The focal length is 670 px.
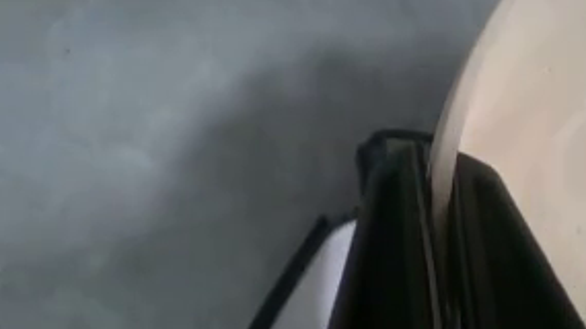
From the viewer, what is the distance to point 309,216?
0.710 meters

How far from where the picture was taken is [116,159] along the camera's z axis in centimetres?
70.5

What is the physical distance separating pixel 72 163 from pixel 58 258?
9.8 cm

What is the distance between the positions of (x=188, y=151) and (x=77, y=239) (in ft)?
0.471

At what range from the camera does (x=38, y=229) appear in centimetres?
70.8

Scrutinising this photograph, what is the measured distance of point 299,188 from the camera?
70.8 centimetres

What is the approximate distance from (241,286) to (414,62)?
29.8cm

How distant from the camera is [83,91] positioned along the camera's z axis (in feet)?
2.298

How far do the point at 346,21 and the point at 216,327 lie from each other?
348 millimetres

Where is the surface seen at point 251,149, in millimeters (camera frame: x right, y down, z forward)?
(-40, -16, 705)

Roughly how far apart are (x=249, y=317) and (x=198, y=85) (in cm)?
24.8

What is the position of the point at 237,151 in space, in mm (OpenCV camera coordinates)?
(-55, -14, 705)

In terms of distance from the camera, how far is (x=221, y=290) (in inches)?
28.14

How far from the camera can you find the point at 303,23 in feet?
2.283

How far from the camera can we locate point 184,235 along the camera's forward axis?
711 millimetres

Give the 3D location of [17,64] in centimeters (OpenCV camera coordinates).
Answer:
(-26.5, -9.6, 69.8)

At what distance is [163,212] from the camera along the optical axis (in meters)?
0.709

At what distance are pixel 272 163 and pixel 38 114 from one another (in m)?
0.233
